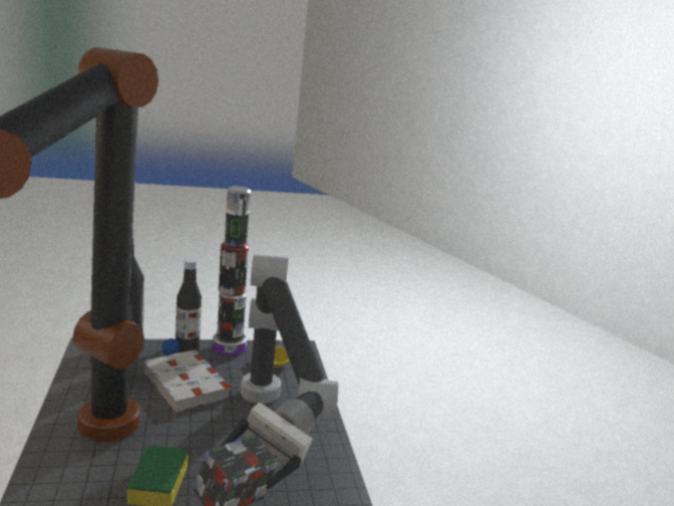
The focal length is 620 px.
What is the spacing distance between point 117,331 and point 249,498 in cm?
38.3

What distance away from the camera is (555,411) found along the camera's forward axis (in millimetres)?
2672

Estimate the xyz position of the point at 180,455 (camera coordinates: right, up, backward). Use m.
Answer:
(-0.278, -0.357, -1.098)

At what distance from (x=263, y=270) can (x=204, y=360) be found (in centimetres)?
34.3

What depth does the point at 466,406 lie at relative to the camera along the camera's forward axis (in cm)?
262.9

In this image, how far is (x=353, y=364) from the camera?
2.85m

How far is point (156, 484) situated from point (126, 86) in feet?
2.12

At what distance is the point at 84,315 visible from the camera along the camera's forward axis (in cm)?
114.6

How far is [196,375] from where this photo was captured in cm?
137.1

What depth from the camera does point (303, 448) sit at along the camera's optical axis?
39.33 inches

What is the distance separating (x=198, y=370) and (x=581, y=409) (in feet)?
6.39

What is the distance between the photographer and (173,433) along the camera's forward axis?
3.982 feet

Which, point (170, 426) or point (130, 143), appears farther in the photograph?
point (170, 426)

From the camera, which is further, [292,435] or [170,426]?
[170,426]

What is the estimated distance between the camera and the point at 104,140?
1021mm

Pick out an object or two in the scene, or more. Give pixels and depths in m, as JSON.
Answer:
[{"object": "box", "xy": [235, 473], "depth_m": 0.888}, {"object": "can", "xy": [237, 216], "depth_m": 1.418}]

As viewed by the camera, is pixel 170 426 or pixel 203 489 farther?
pixel 170 426

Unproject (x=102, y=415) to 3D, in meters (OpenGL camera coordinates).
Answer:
(-0.441, -0.305, -1.169)
